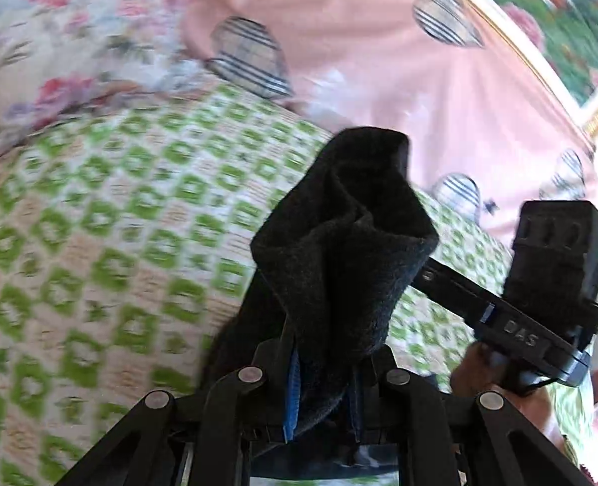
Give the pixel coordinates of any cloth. (339, 268)
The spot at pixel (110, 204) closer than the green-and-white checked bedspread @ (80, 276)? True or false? False.
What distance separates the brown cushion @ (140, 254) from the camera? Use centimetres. Not in this picture.
